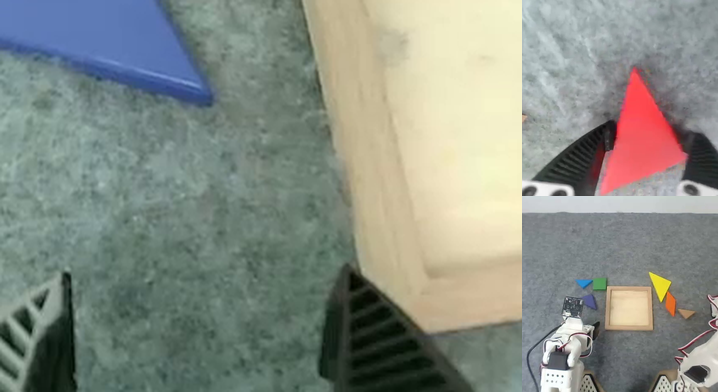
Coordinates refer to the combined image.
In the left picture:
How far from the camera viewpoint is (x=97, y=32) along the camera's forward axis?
0.123m

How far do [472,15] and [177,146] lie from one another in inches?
2.19

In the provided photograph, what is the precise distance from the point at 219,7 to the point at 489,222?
0.057 metres

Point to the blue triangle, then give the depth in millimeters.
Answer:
[61, 9], 123 millimeters

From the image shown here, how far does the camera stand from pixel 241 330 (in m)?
0.119

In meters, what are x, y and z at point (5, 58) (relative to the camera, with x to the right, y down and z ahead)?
(-0.043, -0.023, 0.125)

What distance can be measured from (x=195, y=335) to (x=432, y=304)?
3.5 cm

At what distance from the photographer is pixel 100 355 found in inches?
4.54

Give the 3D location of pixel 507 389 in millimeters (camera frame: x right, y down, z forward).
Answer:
(36, 29, 123)

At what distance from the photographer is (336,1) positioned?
0.130 meters

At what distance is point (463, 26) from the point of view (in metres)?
0.138

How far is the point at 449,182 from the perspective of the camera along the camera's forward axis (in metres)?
0.131

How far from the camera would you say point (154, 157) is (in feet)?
0.408

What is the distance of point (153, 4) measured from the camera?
0.126 metres

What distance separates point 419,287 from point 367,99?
0.030 m
